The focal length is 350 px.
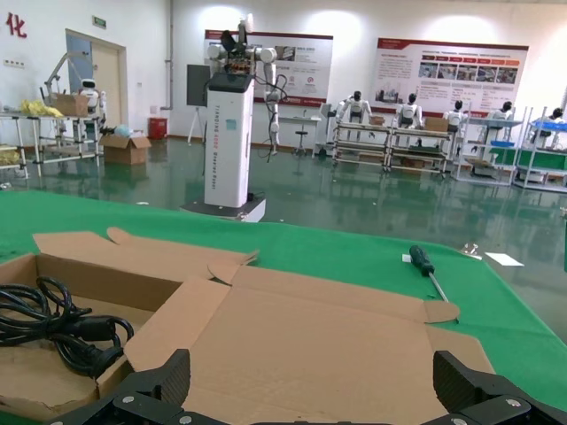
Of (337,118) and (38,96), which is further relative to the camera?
(337,118)

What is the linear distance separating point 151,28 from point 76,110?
2779 mm

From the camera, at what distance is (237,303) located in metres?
0.443

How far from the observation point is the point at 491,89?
19.290 ft

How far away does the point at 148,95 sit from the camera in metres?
6.610

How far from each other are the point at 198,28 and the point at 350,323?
721.0 cm

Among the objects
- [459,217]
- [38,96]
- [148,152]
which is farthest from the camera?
[148,152]

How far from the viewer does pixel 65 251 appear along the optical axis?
511 mm

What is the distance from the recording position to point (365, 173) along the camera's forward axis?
5.582 metres

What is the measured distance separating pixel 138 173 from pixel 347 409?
4.809m

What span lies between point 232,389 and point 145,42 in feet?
23.991

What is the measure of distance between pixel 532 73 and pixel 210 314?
717.1 cm

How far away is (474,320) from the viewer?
51.0cm

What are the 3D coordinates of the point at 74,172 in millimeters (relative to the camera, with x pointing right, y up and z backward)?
(-2693, 543, -4403)

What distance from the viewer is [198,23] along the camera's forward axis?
642.3 cm

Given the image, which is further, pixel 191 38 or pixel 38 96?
pixel 191 38

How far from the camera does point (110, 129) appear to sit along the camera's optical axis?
16.904ft

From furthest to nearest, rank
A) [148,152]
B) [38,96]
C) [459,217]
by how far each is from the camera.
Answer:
[148,152], [38,96], [459,217]

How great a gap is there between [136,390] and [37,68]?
20.240 ft

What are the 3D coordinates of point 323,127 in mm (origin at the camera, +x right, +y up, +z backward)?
(704, 1607, -6372)

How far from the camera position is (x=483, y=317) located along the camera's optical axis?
1.715ft

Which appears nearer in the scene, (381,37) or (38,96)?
(38,96)

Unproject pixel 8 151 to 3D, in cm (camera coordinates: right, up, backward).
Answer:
(-309.4, 70.2, -383.2)
